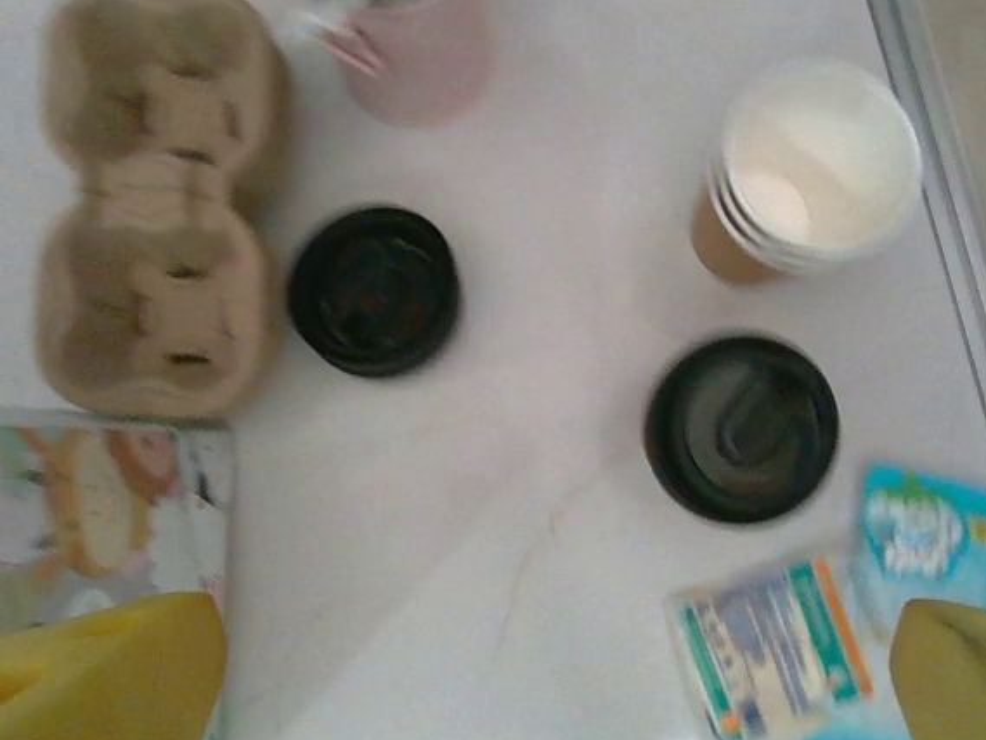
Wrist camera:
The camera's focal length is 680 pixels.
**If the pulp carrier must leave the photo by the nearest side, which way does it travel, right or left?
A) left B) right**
A

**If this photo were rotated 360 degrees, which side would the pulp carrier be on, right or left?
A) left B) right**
A

